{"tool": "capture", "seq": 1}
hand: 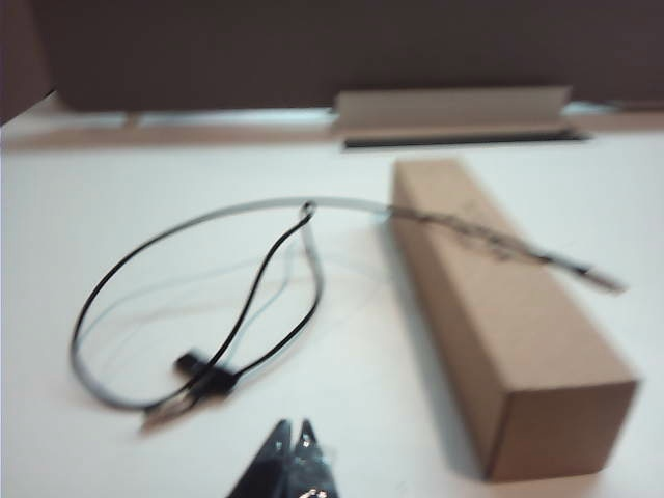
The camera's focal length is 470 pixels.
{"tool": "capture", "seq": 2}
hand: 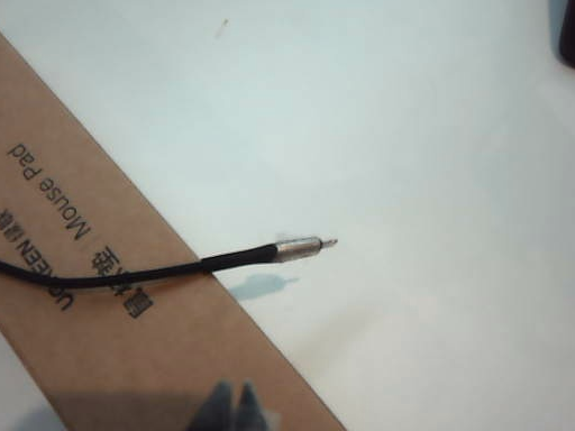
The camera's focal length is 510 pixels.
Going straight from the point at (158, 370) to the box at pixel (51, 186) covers 81 mm.
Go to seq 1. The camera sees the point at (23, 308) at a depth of 372 mm.
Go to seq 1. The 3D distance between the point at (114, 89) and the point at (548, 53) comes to 680 mm.
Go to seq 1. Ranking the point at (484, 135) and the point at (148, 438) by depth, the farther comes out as the point at (484, 135).
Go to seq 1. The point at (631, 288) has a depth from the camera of 400 mm.
